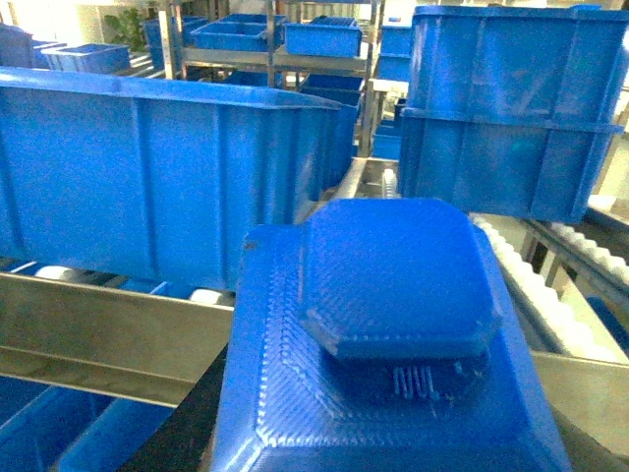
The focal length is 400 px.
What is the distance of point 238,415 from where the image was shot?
6.1 centimetres

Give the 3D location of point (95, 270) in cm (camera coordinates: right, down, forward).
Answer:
(-21.2, 2.5, 36.7)

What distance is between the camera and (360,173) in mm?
844

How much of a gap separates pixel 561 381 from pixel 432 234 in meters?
0.266

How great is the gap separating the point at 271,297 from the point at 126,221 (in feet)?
1.022

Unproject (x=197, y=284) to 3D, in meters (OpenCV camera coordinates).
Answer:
(-0.112, 0.036, 0.349)

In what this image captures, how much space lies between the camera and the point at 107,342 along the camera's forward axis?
308mm

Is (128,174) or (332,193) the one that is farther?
(332,193)

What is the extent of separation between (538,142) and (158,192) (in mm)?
608

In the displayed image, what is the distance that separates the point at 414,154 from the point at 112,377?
0.573 metres

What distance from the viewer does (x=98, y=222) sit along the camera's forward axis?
0.340 meters

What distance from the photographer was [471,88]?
2.120 ft

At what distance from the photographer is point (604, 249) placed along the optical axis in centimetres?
59.6

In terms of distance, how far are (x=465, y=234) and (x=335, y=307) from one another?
0.027m

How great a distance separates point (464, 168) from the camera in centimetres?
69.5

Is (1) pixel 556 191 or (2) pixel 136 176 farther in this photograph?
(1) pixel 556 191

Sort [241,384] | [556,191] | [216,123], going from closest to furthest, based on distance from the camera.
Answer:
[241,384] → [216,123] → [556,191]

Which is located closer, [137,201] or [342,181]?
[137,201]

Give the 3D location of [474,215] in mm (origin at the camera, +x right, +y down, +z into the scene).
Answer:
(268, -51, 709)

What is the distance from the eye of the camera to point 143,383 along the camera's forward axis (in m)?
0.317

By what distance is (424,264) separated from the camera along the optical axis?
0.065 metres

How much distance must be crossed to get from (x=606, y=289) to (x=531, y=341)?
291 millimetres

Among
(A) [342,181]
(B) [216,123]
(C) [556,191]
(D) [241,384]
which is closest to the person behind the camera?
(D) [241,384]
